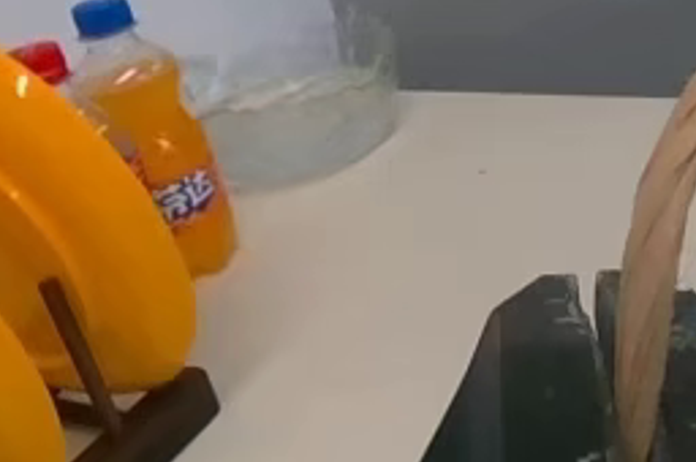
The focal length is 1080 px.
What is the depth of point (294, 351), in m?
0.492
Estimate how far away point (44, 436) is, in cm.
35.6
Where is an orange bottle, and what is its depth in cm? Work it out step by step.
Position in the image: (129, 77)
Edge pixels: (80, 3), (236, 248)
Apparent span = √((236 - 80)² + (248 - 3)²) = 290 px
Real span ≈ 15.2 cm
Depth = focal length × real span / apparent span = 1080 × 15.2 / 290 = 56.6 cm
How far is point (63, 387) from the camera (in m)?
0.442
